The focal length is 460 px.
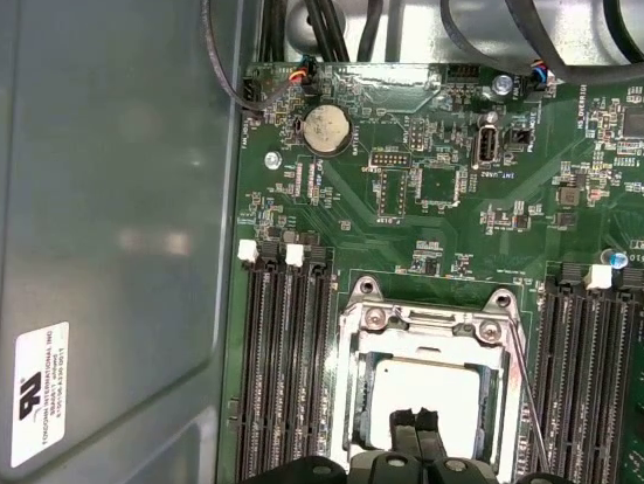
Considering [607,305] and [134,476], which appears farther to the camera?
[607,305]

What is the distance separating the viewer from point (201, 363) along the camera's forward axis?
19.5 centimetres

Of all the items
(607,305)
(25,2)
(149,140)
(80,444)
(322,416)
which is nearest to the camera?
(25,2)

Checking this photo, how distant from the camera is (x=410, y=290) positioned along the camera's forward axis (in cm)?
19.7

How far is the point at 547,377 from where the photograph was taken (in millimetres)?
187

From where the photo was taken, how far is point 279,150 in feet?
0.68

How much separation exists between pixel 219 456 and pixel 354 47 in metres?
0.20

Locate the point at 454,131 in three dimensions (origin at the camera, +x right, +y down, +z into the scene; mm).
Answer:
(55, -46, 193)

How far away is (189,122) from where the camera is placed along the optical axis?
16.7cm

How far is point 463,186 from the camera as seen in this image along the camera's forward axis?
7.58 inches

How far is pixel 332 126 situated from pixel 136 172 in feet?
0.29

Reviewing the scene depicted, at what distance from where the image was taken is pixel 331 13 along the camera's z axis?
0.21 m

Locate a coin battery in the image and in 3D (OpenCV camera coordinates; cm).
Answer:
(324, 130), at (0.1, -4.7, 19.6)

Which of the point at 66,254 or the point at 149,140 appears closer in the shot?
the point at 66,254

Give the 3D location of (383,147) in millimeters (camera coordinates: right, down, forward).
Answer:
(26, -40, 198)

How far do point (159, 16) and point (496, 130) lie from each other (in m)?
0.12

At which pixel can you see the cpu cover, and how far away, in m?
[429, 389], 0.188 m

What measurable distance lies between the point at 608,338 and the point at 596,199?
2.16 inches

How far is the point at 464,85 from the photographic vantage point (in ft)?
0.63
